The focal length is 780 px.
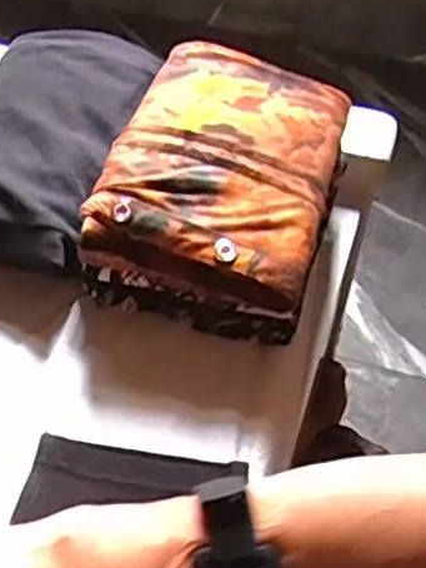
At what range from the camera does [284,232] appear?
52.0cm

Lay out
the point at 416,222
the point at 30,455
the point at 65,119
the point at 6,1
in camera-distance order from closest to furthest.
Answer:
the point at 30,455 < the point at 65,119 < the point at 416,222 < the point at 6,1

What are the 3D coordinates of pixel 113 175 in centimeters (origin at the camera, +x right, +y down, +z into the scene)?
(-6.7, -7.3, 52.0)

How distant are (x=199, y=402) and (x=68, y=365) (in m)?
0.094

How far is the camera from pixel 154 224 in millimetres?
497

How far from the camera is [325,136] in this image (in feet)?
1.984

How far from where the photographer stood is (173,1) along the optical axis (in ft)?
6.688

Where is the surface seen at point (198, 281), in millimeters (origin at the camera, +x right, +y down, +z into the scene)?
(-10, -2, 511)

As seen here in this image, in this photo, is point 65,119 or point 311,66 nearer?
point 65,119

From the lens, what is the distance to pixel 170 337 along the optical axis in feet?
1.796

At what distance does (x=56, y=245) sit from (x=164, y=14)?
66.67 inches

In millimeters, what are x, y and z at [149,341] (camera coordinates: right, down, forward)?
(-44, 40, 540)

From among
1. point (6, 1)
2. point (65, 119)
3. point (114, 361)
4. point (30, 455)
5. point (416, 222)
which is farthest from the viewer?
point (6, 1)

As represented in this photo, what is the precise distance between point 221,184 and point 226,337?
11.0cm

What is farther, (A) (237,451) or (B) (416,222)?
(B) (416,222)

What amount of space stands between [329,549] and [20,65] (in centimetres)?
49.0

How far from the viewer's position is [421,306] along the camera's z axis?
4.398 ft

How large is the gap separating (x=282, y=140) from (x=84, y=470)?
27.9cm

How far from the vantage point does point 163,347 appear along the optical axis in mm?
540

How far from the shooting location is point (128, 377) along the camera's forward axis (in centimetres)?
52.6

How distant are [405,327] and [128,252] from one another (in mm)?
898

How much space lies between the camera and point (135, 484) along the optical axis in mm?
474

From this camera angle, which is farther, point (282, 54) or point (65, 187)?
point (282, 54)
